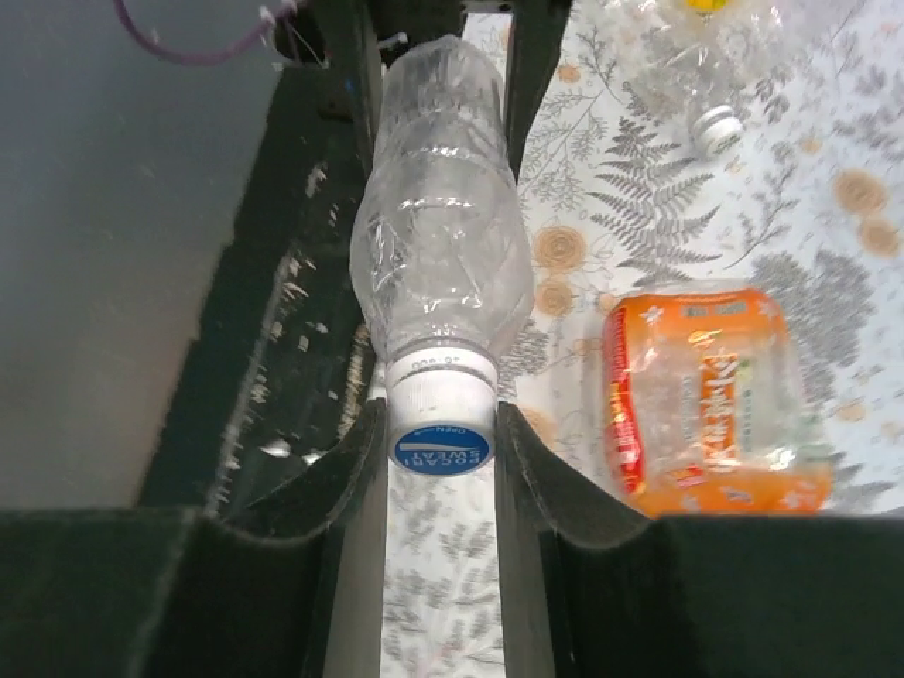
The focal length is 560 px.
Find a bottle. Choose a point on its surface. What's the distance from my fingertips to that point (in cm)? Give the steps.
Where the fingertips would meet: pixel (447, 416), depth ≈ 14.9 cm
Bottle: pixel (441, 247), depth ≈ 16.7 cm
Ahead = object depth − fingertip depth = 16.7 − 14.9 = 1.8 cm
Right of the fingertips ≈ -0.2 cm
Down from the fingertips ≈ -4.8 cm
Straight-line distance = √(ahead² + right² + down²) = √(1.8² + (-0.2)² + (-4.8)²) = 5.1 cm
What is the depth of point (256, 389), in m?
0.397
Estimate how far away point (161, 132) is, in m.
0.481
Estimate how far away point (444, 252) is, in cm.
16.6
